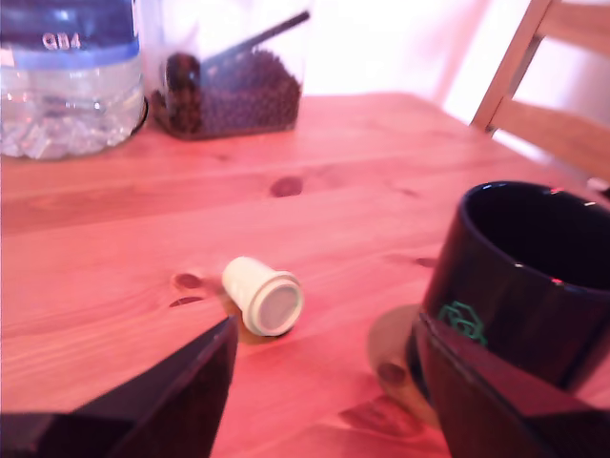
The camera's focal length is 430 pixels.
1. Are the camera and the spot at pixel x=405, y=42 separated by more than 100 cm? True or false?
False.
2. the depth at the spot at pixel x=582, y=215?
20.8 cm.
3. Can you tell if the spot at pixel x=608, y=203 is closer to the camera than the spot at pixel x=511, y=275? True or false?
False.
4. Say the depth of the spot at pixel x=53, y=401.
19.1 cm.
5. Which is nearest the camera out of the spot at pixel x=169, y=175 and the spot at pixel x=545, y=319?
The spot at pixel x=545, y=319.
